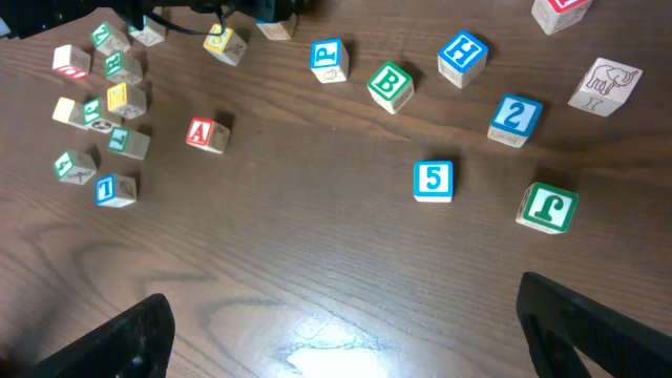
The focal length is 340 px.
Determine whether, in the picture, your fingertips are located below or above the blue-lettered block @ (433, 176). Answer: below
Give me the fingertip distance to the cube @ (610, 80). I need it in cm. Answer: 27.8 centimeters
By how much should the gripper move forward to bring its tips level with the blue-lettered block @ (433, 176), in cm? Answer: 18.3 centimeters
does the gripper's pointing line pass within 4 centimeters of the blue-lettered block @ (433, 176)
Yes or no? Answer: no
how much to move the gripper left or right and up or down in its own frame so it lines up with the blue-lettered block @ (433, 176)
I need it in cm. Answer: right: 8.0 centimeters and down: 3.6 centimeters
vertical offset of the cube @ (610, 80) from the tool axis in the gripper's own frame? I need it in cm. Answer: up: 4.0 centimeters
